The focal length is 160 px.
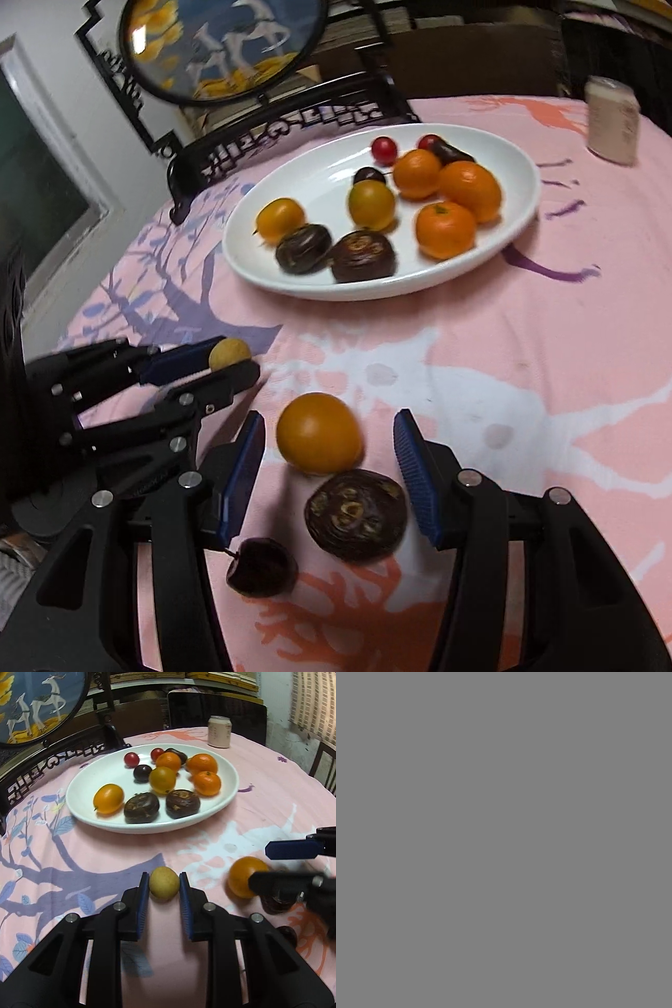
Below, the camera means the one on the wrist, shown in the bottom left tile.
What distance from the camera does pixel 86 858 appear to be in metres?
0.156

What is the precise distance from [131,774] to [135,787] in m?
0.045

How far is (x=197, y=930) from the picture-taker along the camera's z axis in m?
0.068

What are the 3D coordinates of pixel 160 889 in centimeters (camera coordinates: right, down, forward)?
(-0.5, 3.5, 10.8)

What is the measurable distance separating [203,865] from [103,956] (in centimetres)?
12.2

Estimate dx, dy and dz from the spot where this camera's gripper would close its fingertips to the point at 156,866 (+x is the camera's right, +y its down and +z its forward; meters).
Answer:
(-0.007, -0.006, 0.019)

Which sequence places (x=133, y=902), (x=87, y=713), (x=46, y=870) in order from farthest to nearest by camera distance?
1. (x=87, y=713)
2. (x=46, y=870)
3. (x=133, y=902)

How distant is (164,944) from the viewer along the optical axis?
105mm

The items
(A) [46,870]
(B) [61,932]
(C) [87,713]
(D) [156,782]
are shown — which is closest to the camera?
(B) [61,932]

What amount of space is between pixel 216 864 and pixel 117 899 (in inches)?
3.89

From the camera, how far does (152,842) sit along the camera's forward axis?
16.8 centimetres

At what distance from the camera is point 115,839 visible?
0.173m

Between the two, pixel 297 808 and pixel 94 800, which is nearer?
pixel 94 800

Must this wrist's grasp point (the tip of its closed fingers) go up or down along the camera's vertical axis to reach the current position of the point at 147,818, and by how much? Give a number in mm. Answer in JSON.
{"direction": "up", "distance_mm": 54}

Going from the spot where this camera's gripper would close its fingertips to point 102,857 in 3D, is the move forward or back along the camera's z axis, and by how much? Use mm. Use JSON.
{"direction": "forward", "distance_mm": 26}

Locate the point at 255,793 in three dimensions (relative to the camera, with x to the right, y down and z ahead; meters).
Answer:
(0.145, -0.077, 0.226)

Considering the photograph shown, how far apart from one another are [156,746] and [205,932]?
0.337 meters

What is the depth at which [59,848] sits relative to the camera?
0.518ft

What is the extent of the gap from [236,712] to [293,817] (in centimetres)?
178.2

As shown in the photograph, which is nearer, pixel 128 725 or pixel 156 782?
pixel 156 782

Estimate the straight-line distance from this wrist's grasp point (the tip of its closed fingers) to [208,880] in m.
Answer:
0.042

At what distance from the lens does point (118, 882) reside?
140 mm

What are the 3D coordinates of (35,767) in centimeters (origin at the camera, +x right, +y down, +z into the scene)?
(-31.5, -17.2, 25.1)

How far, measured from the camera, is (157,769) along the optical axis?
0.632 feet

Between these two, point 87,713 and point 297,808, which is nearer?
point 297,808

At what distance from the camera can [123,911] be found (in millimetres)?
75

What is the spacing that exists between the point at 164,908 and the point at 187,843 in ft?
0.235
